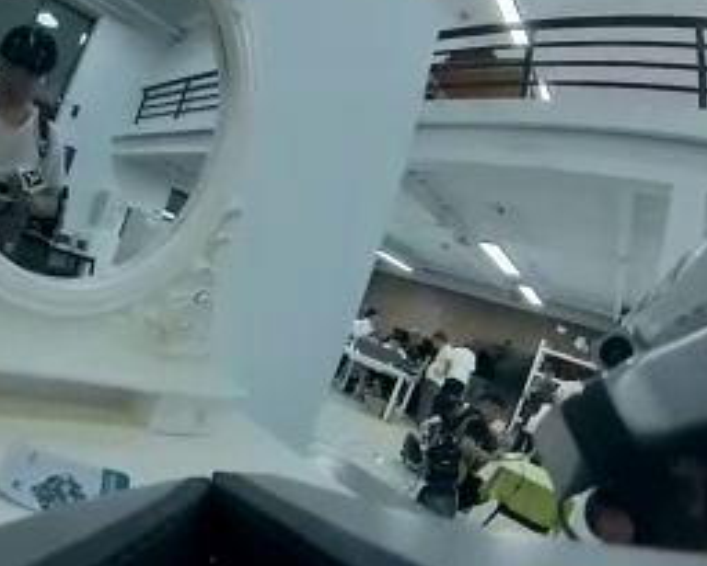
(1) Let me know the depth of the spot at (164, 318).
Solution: Estimated at 0.69 m.
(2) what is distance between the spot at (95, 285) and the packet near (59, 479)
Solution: ~0.31 m
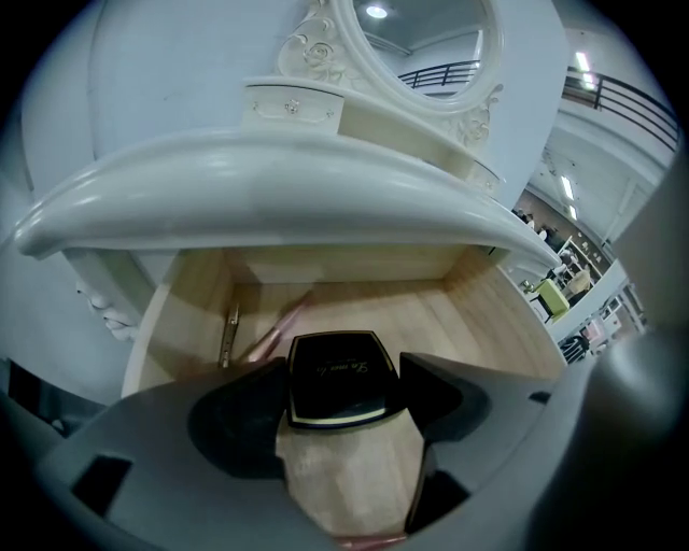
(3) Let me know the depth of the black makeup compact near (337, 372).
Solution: Estimated at 0.10 m.
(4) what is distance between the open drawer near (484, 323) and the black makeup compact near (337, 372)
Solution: ~0.20 m
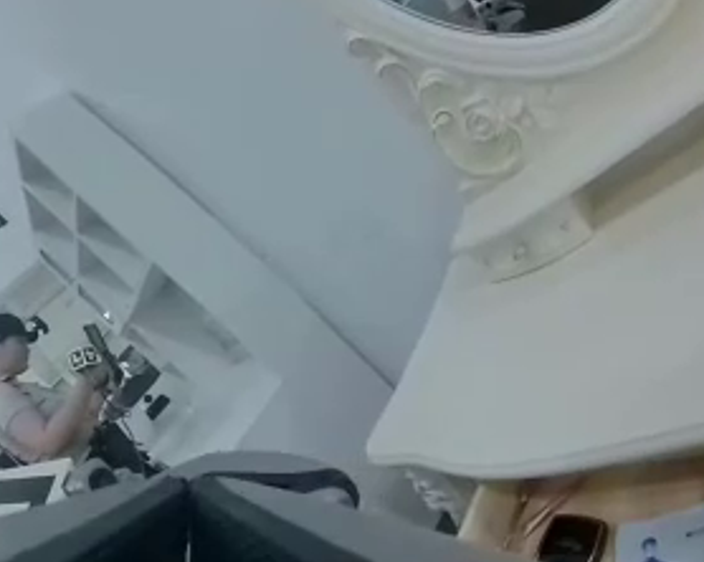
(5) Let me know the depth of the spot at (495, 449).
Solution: Estimated at 0.40 m.
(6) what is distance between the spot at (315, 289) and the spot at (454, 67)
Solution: ~0.73 m
